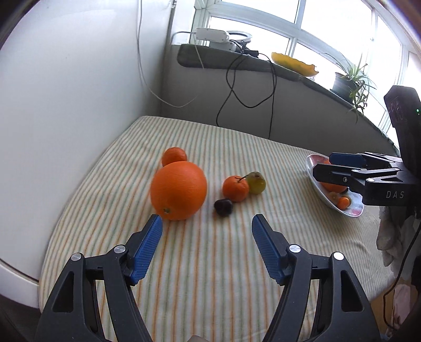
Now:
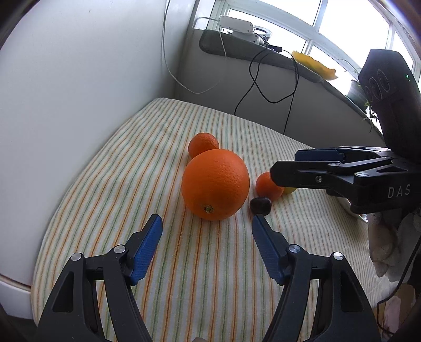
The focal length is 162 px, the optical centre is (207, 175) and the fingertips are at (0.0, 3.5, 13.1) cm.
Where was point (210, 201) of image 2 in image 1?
[167, 204]
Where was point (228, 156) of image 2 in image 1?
[185, 166]
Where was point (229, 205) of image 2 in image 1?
[182, 207]
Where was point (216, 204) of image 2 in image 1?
[172, 206]
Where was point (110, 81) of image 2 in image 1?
[94, 111]
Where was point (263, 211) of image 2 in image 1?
[226, 211]
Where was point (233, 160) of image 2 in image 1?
[188, 169]
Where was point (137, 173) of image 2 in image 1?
[120, 186]
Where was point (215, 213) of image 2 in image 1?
[174, 214]
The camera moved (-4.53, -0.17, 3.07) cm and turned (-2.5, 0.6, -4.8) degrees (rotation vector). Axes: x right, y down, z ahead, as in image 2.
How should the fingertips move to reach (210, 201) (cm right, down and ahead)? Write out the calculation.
Same point in image 1: (167, 204)
Lens distortion: small
Without the rotation = (167, 204) rotated by (2.5, -0.6, 4.8) degrees = (163, 193)
Parallax in x = 163 - 210 = -47 px
Pixels from centre = 163 - 207 = -44 px
Depth = (focal length · move right - pixels from centre · move ahead) / parallax = (162 · (-4.53) - (-44) · 3.07) / (-47) = (-733.86 - (-135.08)) / (-47) = -598.78 / (-47) = 12.7 cm
Right of the camera = (x - centre x) · depth / focal length = (210 - 207) · 12.7 / 162 = 0.2 cm
Down from the camera = (y - centre y) · depth / focal length = (201 - 175) · 12.7 / 162 = 2.0 cm
Offset = (right, down, depth) - fingertips = (0.2, 2.0, 12.7) - (0.0, 3.5, 13.1) = (0.2, -1.5, -0.4) cm
Between the fingers? maybe
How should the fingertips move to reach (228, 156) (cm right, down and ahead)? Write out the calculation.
Same point in image 1: (185, 166)
Lens distortion: small
Without the rotation = (185, 166) rotated by (2.5, -0.6, 4.8) degrees = (184, 157)
Parallax in x = 184 - 228 = -44 px
Pixels from centre = 184 - 207 = -23 px
Depth = (focal length · move right - pixels from centre · move ahead) / parallax = (162 · (-4.53) - (-23) · 3.07) / (-44) = (-733.86 - (-70.61)) / (-44) = -663.25 / (-44) = 15.1 cm
Right of the camera = (x - centre x) · depth / focal length = (228 - 207) · 15.1 / 162 = 2.0 cm
Down from the camera = (y - centre y) · depth / focal length = (156 - 175) · 15.1 / 162 = -1.8 cm
Offset = (right, down, depth) - fingertips = (2.0, -1.8, 15.1) - (0.0, 3.5, 13.1) = (2.0, -5.3, 2.0) cm
Between the fingers? no
